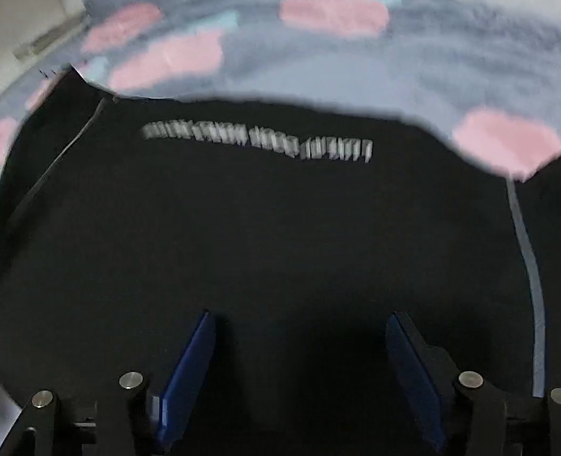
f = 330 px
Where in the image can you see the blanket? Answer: column 490, row 56
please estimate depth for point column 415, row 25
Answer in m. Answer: Approximately 0.469m
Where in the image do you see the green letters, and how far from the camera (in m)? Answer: I can't tell, because I don't see any green letters.
